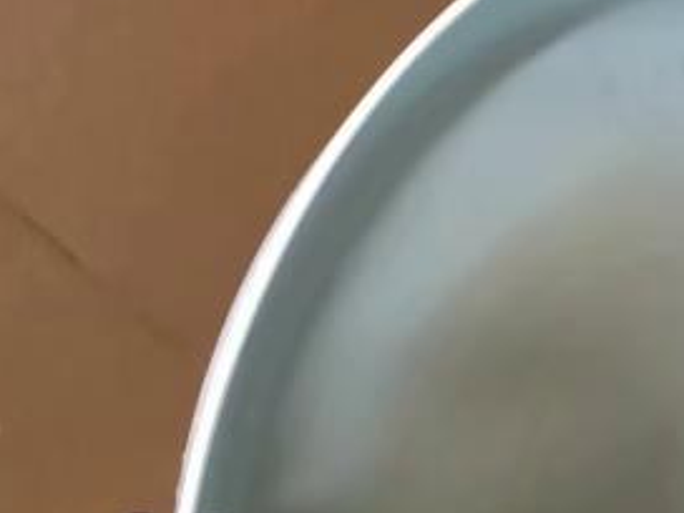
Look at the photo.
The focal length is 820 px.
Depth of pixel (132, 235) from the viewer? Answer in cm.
39.2 cm
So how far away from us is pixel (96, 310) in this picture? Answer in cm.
40.1 cm
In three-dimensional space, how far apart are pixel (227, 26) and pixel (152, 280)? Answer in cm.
13.0 cm
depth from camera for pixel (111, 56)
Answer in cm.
35.4 cm
